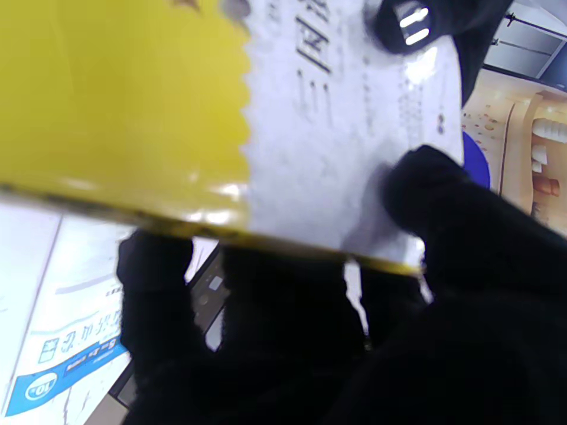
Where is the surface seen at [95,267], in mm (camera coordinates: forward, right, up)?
(302, -176, -51)

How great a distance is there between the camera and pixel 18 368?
0.850 ft

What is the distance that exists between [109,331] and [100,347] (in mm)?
19

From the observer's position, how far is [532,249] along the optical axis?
58 millimetres

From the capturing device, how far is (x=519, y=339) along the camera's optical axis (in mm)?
47

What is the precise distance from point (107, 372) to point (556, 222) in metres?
0.691

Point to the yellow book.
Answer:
(64, 94)

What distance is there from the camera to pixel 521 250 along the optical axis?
59 millimetres

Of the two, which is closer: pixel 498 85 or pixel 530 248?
pixel 530 248

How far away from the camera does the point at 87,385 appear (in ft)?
1.195

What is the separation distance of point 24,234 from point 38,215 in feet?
0.050

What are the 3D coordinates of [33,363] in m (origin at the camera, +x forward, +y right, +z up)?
(0.273, -0.213, -0.129)

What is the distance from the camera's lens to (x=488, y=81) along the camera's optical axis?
2.192ft

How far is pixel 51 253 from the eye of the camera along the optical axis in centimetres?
24.8

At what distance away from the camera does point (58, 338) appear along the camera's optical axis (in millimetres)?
290

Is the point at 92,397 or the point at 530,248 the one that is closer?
the point at 530,248

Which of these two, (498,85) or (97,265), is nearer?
(97,265)

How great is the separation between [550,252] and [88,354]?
411mm
